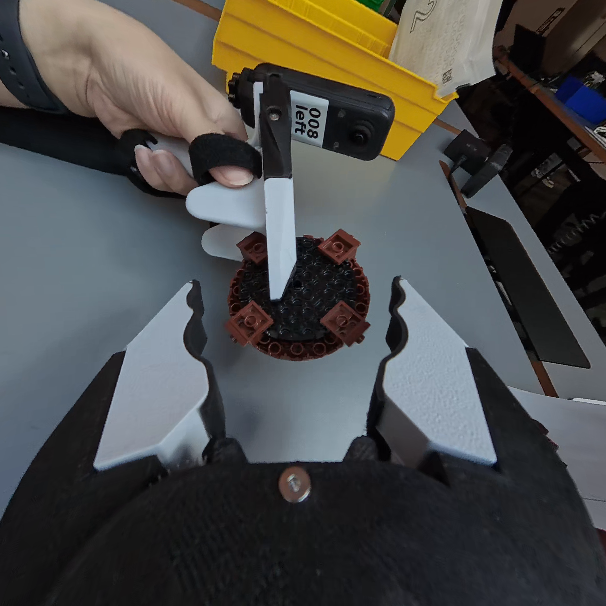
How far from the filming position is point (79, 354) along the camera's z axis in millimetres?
149

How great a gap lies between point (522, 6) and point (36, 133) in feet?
24.29

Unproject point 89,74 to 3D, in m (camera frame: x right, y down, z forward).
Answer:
(-0.135, -0.145, 0.165)

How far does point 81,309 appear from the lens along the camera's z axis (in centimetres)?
16.0

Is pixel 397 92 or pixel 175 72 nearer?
pixel 175 72

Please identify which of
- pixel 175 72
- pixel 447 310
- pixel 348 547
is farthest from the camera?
pixel 447 310

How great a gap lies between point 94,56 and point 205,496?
0.781 feet

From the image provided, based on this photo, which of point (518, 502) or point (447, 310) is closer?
point (518, 502)

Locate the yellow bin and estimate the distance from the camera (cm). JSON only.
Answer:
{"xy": [308, 47], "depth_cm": 28.8}

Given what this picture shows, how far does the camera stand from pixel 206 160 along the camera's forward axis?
14.3cm

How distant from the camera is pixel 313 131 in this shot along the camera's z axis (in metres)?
0.21

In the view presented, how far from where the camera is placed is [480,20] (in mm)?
279

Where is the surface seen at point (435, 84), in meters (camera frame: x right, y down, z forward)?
(0.161, -0.266, 0.321)

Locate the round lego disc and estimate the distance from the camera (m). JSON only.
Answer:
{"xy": [300, 299], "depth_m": 0.140}

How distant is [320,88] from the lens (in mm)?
190

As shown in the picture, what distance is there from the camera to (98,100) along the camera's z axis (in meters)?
0.17

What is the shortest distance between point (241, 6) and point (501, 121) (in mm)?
2517

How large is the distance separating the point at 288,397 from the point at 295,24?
1.194ft

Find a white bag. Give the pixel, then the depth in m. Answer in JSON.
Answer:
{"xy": [445, 40], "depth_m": 0.312}

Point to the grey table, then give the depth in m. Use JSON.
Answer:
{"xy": [68, 290], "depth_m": 0.162}

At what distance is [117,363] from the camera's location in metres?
0.08
